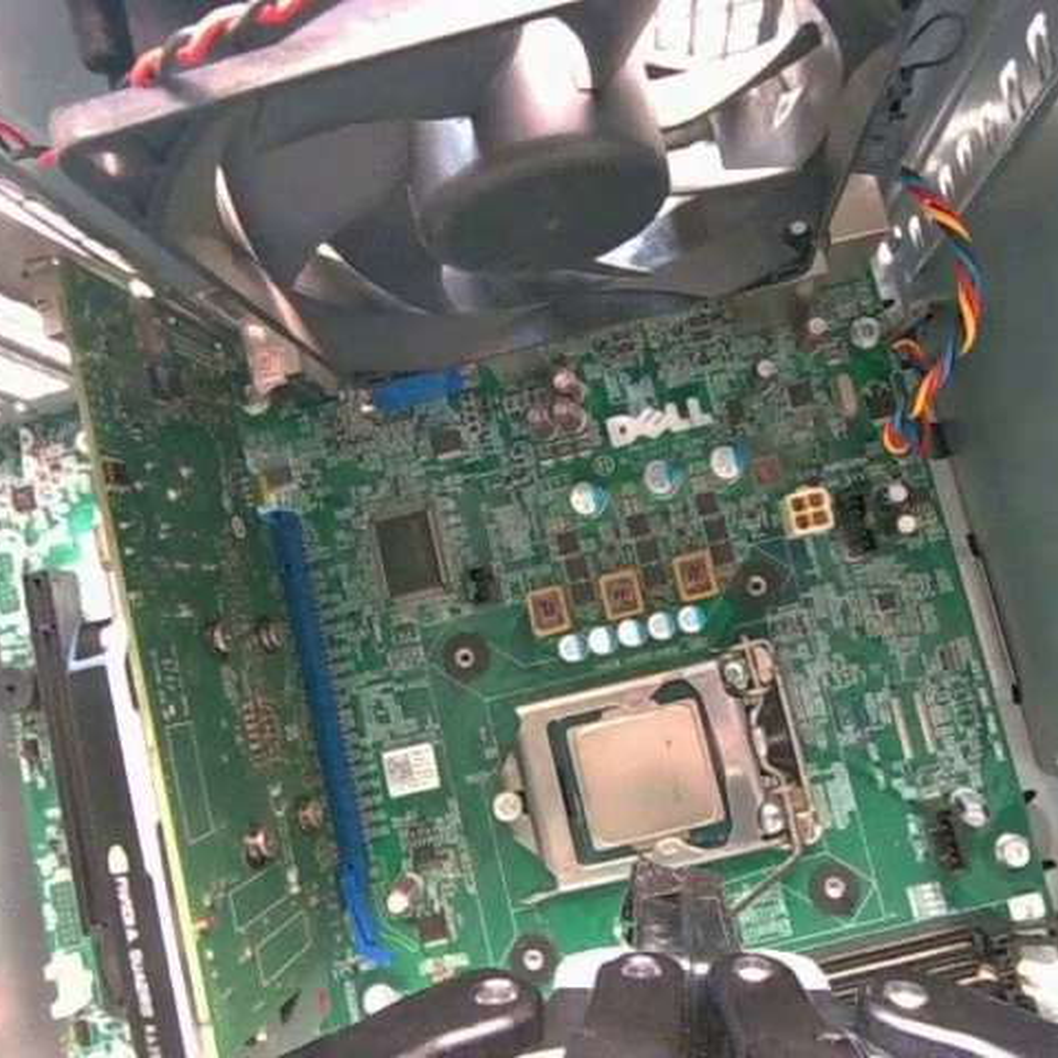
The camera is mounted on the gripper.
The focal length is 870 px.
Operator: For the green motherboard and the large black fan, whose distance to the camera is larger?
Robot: the green motherboard
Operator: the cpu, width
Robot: ~1.3 inches
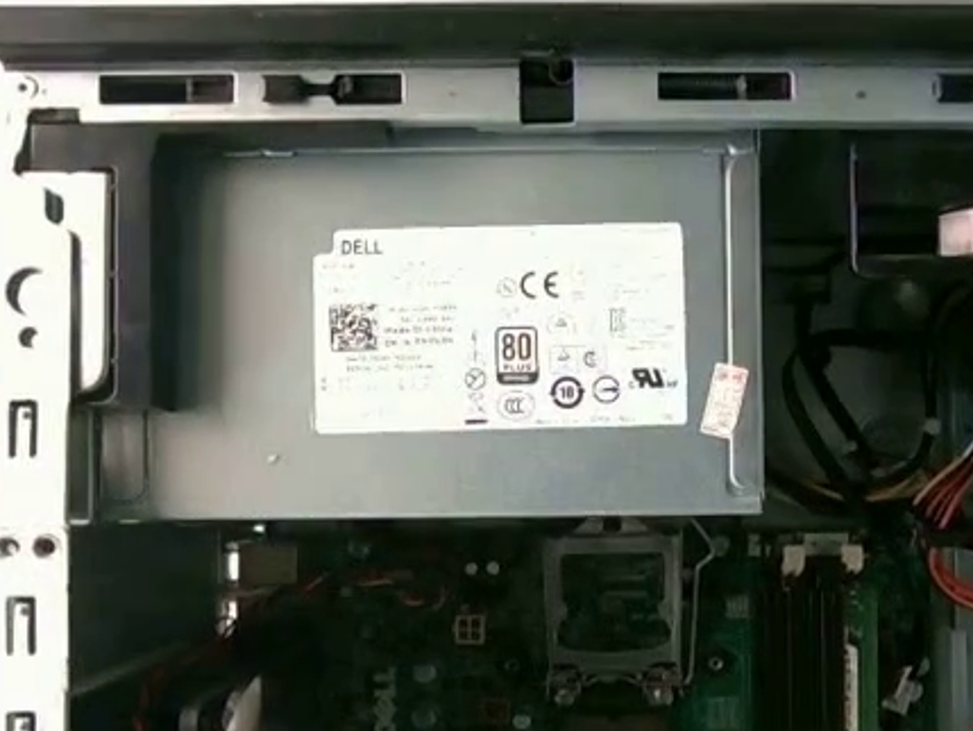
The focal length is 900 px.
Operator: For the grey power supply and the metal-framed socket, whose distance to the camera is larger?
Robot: the metal-framed socket
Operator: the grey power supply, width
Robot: ~3.1 inches
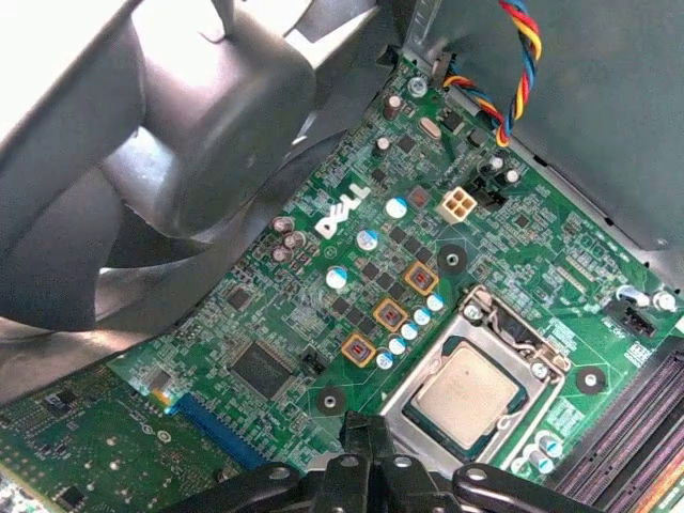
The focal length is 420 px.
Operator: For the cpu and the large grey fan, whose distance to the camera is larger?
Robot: the cpu
